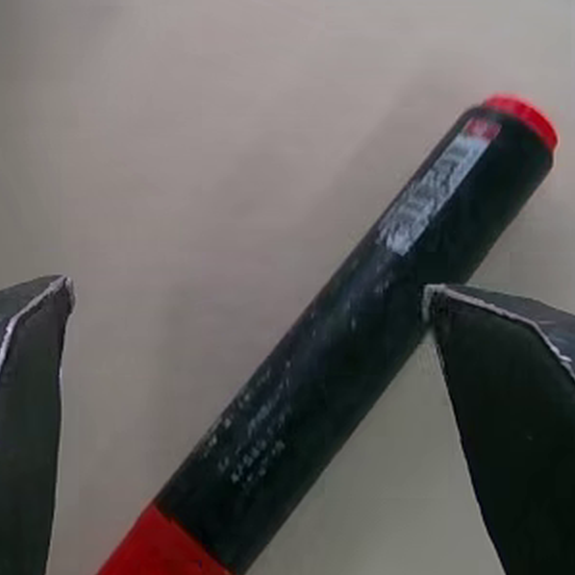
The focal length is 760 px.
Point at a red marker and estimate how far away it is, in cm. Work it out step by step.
Position in the image: (337, 356)
Edges: (280, 342), (368, 408)
Span in pixels = sqrt((368 - 280)^2 + (408 - 342)^2) = 110 px
Physical span ≈ 1.7 cm
Distance = focal length * physical span / span in pixels = 760 * 1.7 / 110 = 11.7 cm
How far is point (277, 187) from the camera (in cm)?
14.3
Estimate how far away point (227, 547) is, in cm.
11.2
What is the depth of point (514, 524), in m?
0.077
